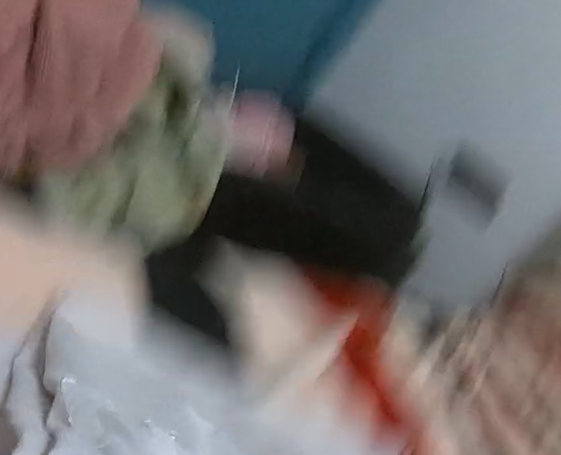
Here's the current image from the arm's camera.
Prompt: What distance is there between pixel column 497, row 328 and pixel column 507, row 159? In metres, please.
Response: About 0.58 m, straight-line.

Prompt: I need the depth offset of pixel column 558, row 105 relative to pixel column 76, row 212, please. In metres, please.
Response: The gap is 0.48 m.

Prompt: From the camera's viewpoint, is pixel column 507, row 159 closer in than pixel column 248, row 190? Return a boolean.
Response: false

